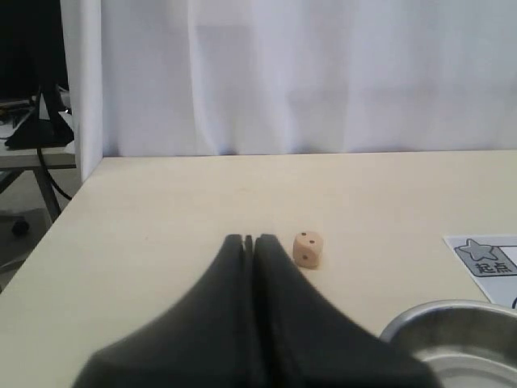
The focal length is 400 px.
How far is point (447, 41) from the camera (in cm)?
61.4
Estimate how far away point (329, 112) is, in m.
0.664
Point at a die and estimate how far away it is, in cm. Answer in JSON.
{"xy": [308, 246], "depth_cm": 42.3}
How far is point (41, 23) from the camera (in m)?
0.699
